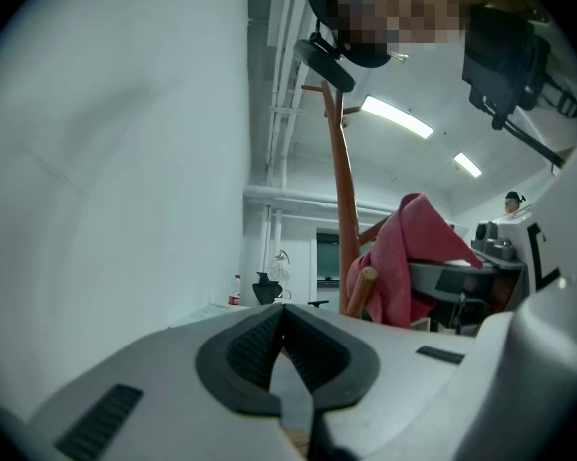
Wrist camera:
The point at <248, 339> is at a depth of 2.6 in.
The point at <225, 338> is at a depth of 2.3 in.
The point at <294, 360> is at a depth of 3.5 in.
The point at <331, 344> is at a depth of 2.4 in.
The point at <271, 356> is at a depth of 3.4 in.
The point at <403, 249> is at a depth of 4.9 in.
